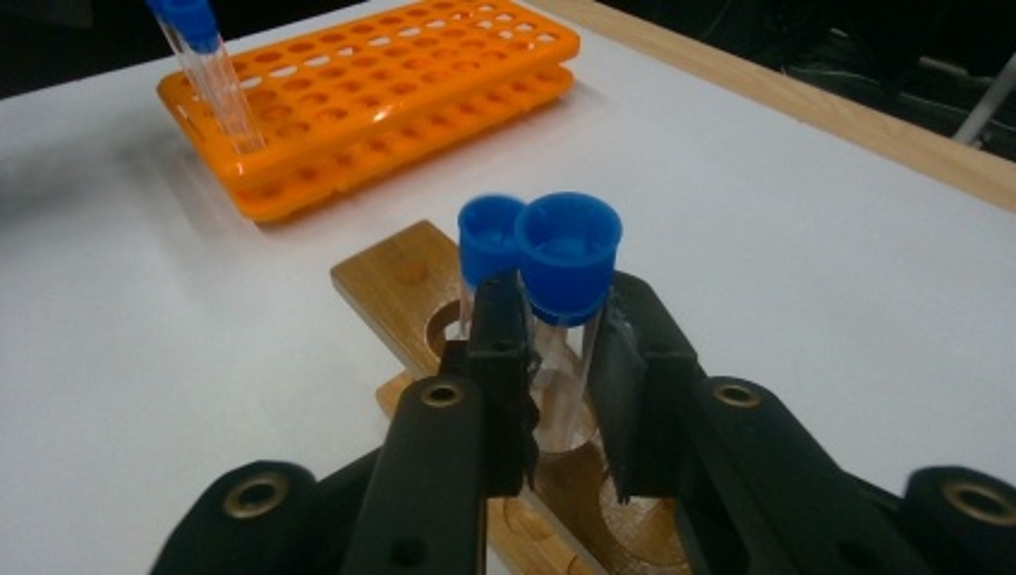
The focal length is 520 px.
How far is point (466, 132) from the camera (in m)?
0.329
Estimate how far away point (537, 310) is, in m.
0.076
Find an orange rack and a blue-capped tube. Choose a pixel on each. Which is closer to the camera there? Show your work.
Orange rack: pixel (379, 89), depth ≈ 30.1 cm
Blue-capped tube: pixel (566, 224), depth ≈ 7.2 cm
Comparison: 7.2 < 30.1
Closer to the camera: blue-capped tube
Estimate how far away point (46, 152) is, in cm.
34.4
